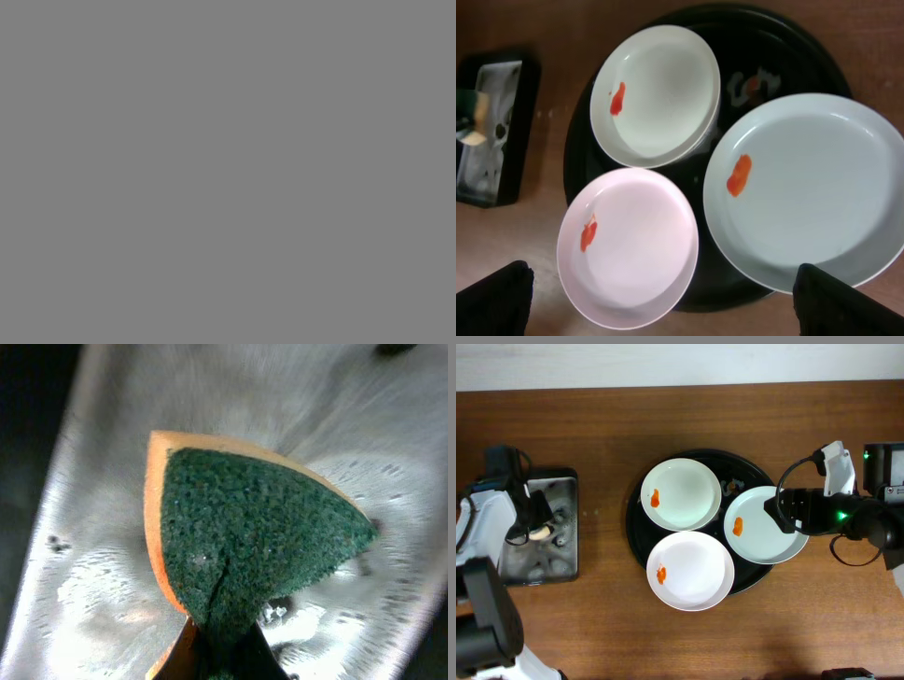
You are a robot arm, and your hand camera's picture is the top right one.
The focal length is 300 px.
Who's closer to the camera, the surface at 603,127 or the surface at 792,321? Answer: The surface at 792,321, I think.
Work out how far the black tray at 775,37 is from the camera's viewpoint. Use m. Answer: Looks like 0.345 metres.
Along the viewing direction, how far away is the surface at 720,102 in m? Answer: Estimated at 0.367 metres.
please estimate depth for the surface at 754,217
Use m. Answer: 0.327 metres.
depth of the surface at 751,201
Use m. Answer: Estimated at 0.330 metres.
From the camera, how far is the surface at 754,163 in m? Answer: About 0.333 metres from the camera.
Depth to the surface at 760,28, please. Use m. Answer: 0.353 metres.
